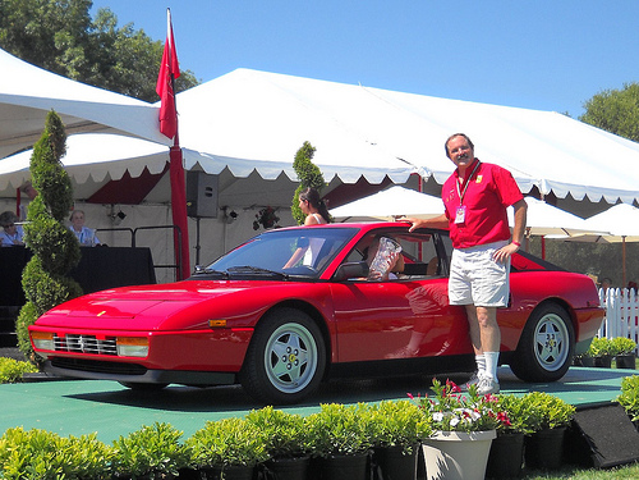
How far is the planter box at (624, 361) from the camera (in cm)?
1108.6
